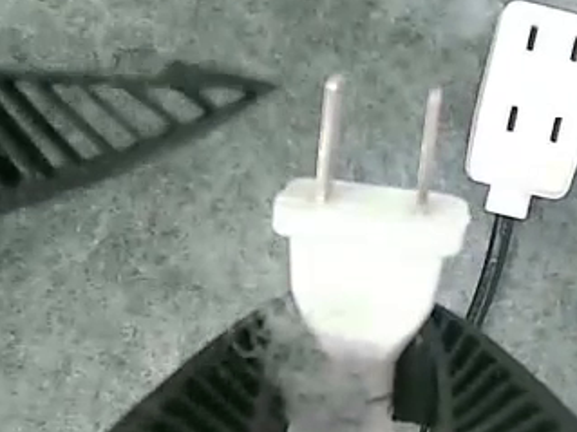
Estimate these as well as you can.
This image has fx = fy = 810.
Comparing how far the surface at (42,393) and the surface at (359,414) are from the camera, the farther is the surface at (42,393).
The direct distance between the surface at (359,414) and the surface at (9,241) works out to 15.1 cm.
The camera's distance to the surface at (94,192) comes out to 23.6 cm.
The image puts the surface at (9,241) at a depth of 23.8 cm.
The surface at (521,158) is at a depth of 20.9 cm.
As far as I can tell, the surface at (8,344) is 23.9 cm from the camera.
